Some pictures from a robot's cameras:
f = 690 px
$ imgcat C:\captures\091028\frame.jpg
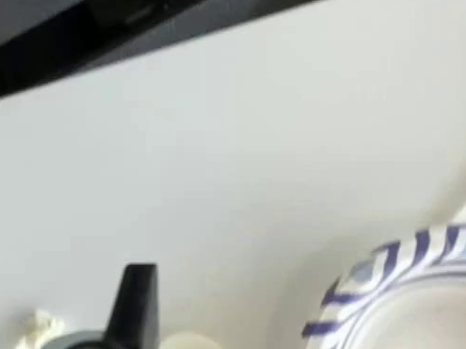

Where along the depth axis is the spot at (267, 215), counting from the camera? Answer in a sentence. Relative to the camera, the spot at (267, 215) sits at a depth of 12.8 inches.
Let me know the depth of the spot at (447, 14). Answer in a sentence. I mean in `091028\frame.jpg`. From where the picture was taken, the spot at (447, 14) is about 13.3 inches away.
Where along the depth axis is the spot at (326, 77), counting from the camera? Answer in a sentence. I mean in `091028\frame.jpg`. From the look of it, the spot at (326, 77) is 13.1 inches from the camera.
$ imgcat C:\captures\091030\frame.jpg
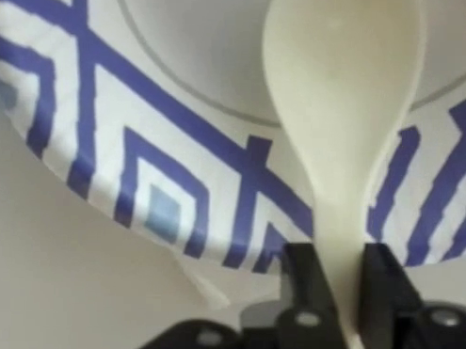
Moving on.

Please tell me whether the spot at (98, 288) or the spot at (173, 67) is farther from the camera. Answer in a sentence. From the camera's viewpoint, the farther of the spot at (98, 288) and the spot at (173, 67) is the spot at (98, 288).
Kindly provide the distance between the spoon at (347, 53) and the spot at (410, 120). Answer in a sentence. distance from the spoon at (347, 53) to the spot at (410, 120) is roughly 1.2 inches
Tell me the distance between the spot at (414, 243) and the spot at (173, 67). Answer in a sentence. Taking depth into account, the spot at (414, 243) and the spot at (173, 67) are 3.0 inches apart.
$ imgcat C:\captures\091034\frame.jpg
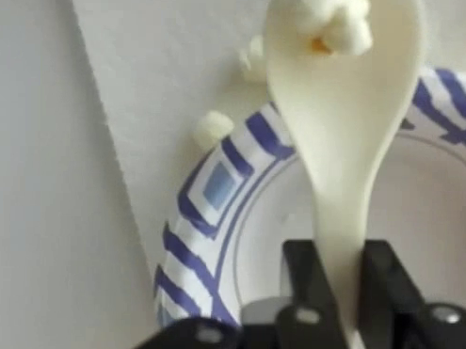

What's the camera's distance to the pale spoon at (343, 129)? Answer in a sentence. Relative to the camera, the pale spoon at (343, 129) sits at a depth of 6.4 inches.
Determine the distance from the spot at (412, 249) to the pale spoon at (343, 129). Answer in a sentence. The pale spoon at (343, 129) lies at a distance from the spot at (412, 249) of about 3.9 inches.
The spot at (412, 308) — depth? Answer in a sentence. The camera depth at the spot at (412, 308) is 5.3 inches.
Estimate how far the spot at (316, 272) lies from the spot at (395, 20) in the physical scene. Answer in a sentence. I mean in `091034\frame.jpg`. The segment joining the spot at (395, 20) and the spot at (316, 272) has a length of 2.4 inches.
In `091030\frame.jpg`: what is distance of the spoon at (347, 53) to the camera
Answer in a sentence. From where the picture was taken, the spoon at (347, 53) is about 6.4 inches away.
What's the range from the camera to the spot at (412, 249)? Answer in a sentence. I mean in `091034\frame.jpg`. From the lens, the spot at (412, 249) is about 9.8 inches away.
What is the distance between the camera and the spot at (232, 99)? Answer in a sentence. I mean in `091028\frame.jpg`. The spot at (232, 99) sits 13.0 inches from the camera.
